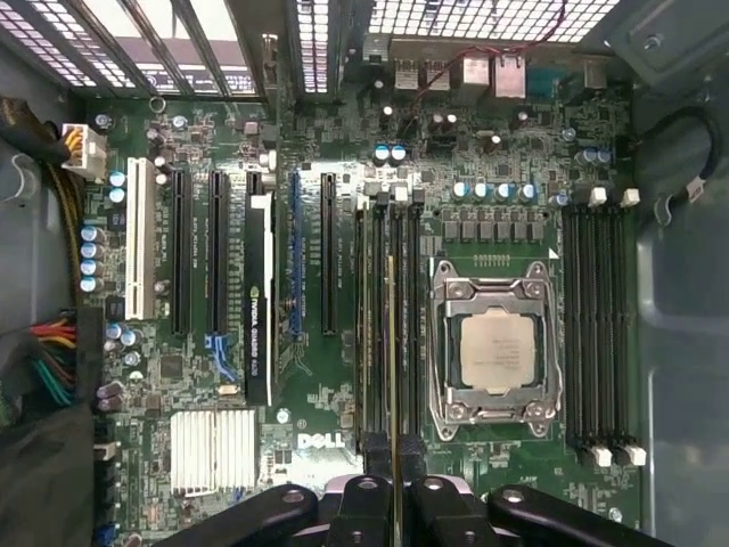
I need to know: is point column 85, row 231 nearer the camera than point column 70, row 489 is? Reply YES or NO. NO
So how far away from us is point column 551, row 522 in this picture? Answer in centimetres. Approximately 9.7 cm
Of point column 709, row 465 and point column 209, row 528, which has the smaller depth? Point column 209, row 528
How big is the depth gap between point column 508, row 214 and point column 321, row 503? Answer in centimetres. Approximately 15.6 cm
